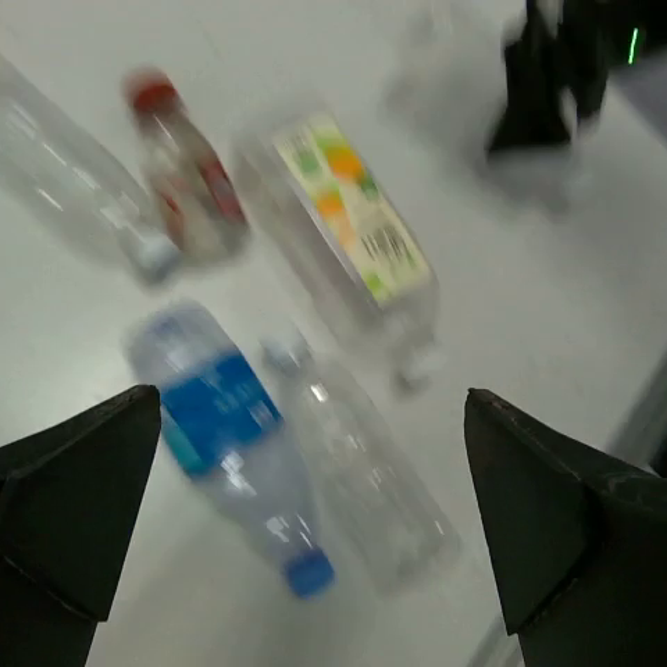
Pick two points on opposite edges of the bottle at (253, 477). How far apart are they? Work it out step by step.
Actual size ≈ 24.0 cm
Edge pixels: (154, 317), (322, 589)
Apparent size = √((322 - 154)² + (589 - 317)²) = 320 px
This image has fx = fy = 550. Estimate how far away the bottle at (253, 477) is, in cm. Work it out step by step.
Distance from the camera = focal length × actual size / apparent size = 550 × 24.0 / 320 = 41.2 cm
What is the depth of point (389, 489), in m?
0.449
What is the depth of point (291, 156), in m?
0.412
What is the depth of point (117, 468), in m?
0.122
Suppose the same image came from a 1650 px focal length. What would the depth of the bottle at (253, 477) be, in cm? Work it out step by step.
Distance from the camera = focal length × actual size / apparent size = 1650 × 24.0 / 320 = 123.8 cm
